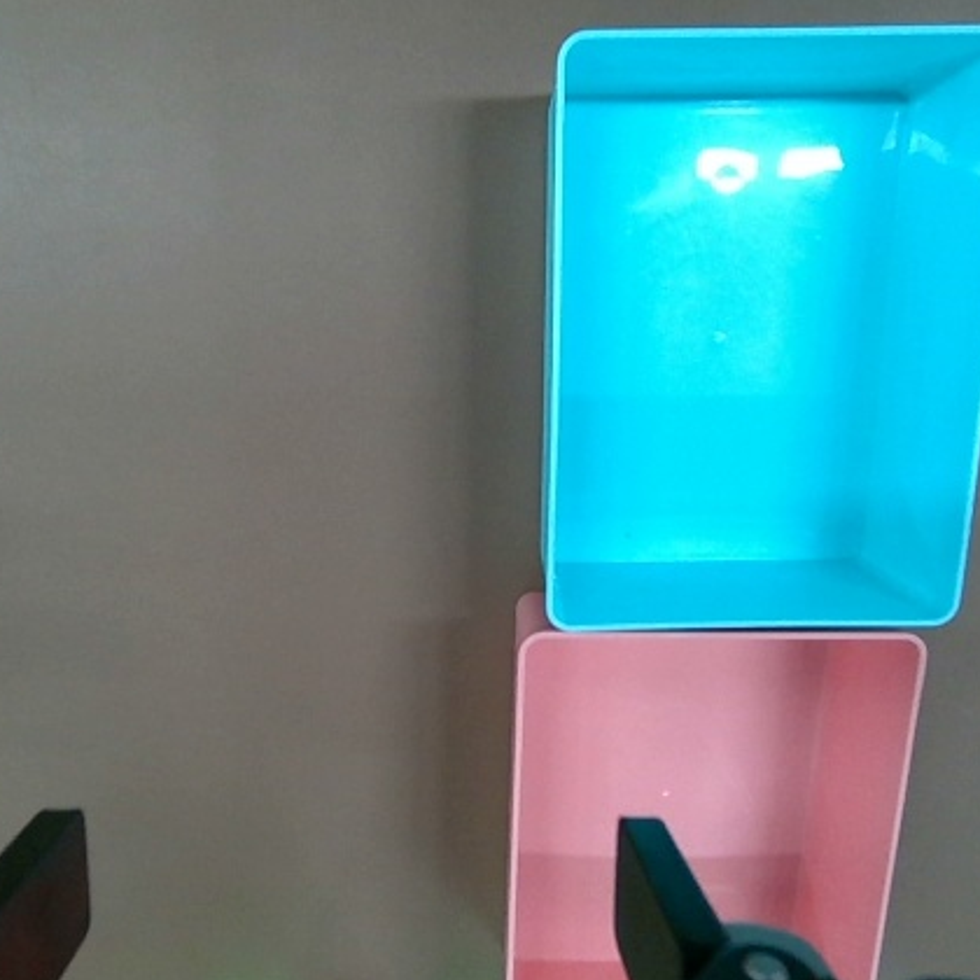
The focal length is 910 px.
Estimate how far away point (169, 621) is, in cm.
63.1
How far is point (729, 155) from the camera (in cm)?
55.9
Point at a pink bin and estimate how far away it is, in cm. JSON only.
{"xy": [764, 743], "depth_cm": 65.0}
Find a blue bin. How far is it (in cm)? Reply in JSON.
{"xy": [782, 201], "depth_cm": 56.5}
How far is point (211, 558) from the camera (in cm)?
62.0
